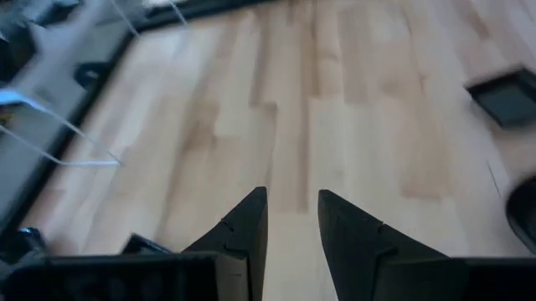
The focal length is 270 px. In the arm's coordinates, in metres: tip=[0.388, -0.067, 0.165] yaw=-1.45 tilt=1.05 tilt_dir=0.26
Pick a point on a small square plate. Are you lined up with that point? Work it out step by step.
Small square plate: at (503, 94)
Spot straight below the gripper: (327, 290)
Error right in the picture ≈ 0.207 m
Error up in the picture ≈ 0.169 m
Picture right, in the arm's axes = (cos(yaw), sin(yaw)) = (cos(-1.45), sin(-1.45)) = (0.121, -0.993)
Picture up, in the arm's axes = (-sin(yaw), cos(yaw)) = (0.993, 0.121)
Move = error right * picture right + error up * picture up = 0.207 * (0.121, -0.993) + 0.169 * (0.993, 0.121) = (0.193, -0.185) m
Goal = tip + move = (0.388, -0.067) + (0.193, -0.185) = (0.581, -0.252) m
Distance to move = sqrt(0.193^2 + (-0.185)^2) = 0.267 m
Lined up (within 0.02 m)? 0.267 >= 0.02, so no
